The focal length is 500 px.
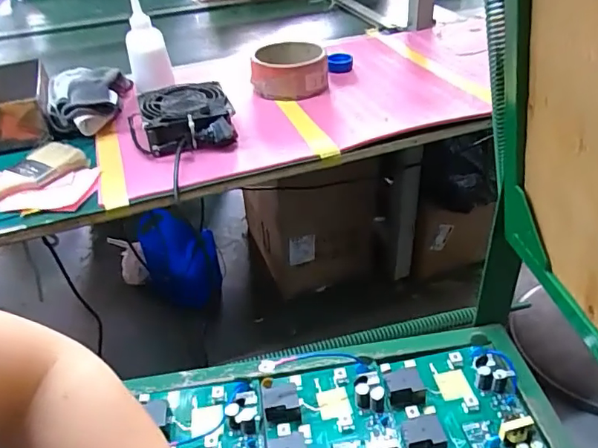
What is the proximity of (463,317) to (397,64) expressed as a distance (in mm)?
517

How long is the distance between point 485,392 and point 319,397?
6.05 inches

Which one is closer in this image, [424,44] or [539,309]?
[424,44]

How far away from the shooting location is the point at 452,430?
17.25 inches

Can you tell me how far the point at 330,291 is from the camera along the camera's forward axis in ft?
4.87

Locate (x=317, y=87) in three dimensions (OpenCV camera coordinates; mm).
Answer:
(29, -212, 779)

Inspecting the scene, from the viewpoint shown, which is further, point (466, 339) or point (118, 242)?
point (118, 242)

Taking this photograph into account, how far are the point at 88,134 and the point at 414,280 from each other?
40.60 inches

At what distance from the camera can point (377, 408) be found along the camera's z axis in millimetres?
457

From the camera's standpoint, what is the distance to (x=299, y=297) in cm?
148.4

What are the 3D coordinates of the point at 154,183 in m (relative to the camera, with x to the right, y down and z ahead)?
(-0.189, -0.053, 0.664)

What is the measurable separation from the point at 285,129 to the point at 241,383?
0.37 m

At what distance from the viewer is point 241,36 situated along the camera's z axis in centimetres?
102.7

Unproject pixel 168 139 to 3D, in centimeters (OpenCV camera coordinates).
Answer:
(-16.5, -10.7, 64.1)

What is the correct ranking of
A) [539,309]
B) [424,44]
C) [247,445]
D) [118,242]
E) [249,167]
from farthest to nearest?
[118,242], [539,309], [424,44], [249,167], [247,445]

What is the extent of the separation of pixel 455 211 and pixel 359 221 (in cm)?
26.3

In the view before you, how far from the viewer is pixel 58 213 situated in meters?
0.58

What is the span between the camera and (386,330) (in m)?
0.54

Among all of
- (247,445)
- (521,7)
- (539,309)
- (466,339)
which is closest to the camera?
(521,7)

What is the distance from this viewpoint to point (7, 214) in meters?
0.58

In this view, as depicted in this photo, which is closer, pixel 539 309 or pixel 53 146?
pixel 53 146

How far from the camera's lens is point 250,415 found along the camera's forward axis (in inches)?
17.34

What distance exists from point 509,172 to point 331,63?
0.53 meters
